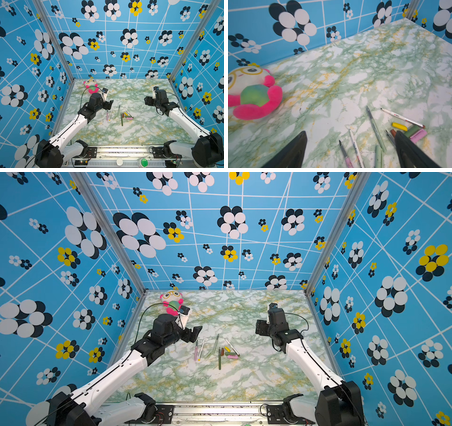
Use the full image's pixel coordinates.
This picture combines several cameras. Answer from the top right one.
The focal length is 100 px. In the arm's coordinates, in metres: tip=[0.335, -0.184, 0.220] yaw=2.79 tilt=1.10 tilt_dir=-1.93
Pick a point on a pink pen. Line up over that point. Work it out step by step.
Pink pen: pixel (347, 158)
Going straight down, the gripper lands at: (348, 149)
Error right in the picture ~ -0.004 m
Error up in the picture ~ -0.018 m
Picture right, in the arm's axes = (cos(yaw), sin(yaw)) = (cos(2.79), sin(2.79)) = (-0.939, 0.344)
Picture up, in the arm's axes = (-sin(yaw), cos(yaw)) = (-0.344, -0.939)
Move = error right * picture right + error up * picture up = -0.004 * (-0.939, 0.344) + (-0.018) * (-0.344, -0.939) = (0.010, 0.016) m
Target = tip + move = (0.335, -0.184) + (0.010, 0.016) = (0.345, -0.168) m
Distance to move = sqrt(0.010**2 + 0.016**2) = 0.019 m
Already lined up (within 0.02 m)? 0.019 < 0.02, so yes
